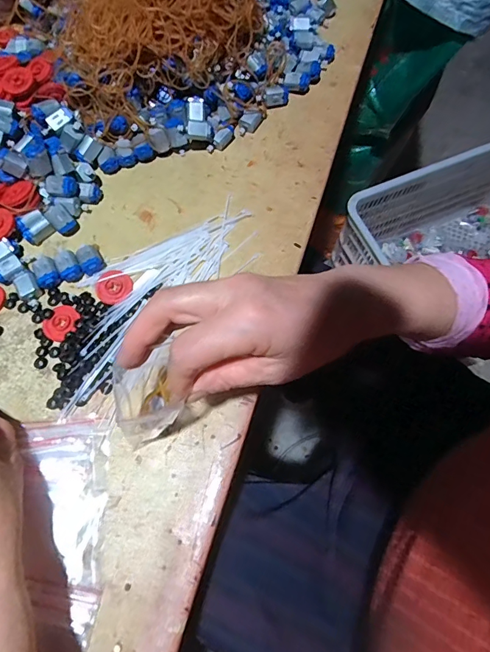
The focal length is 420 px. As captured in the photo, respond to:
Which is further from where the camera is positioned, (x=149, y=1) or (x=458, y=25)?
(x=458, y=25)

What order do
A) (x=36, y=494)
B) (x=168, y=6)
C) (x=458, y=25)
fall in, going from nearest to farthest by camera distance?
(x=36, y=494) < (x=168, y=6) < (x=458, y=25)

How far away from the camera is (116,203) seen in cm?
41.5

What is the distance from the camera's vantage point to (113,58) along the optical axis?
0.377 meters

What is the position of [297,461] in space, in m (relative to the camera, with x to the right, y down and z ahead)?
(0.119, 0.304, 1.019)

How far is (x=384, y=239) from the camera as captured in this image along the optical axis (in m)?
1.164

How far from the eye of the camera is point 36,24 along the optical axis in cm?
46.8

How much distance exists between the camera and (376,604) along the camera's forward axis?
12.99 inches

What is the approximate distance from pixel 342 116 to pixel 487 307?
0.267 meters

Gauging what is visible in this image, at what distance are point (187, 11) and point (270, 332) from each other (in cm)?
34.2

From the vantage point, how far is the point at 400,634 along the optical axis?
286 millimetres

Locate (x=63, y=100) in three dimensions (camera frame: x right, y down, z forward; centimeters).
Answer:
(-19.0, -23.8, 40.6)

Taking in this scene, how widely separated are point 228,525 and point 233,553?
2.4cm

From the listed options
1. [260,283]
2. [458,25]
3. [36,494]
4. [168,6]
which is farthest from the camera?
[458,25]

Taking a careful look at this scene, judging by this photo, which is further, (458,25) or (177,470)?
(458,25)

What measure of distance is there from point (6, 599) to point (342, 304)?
0.840ft

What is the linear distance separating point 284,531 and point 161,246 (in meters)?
0.305

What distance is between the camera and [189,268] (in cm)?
38.7

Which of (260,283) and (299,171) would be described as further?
(299,171)

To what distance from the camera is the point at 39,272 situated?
374 mm

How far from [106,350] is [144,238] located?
11.5 cm

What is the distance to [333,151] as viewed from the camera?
0.431 m

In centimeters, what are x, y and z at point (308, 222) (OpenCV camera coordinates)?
(6.2, -10.5, 40.4)
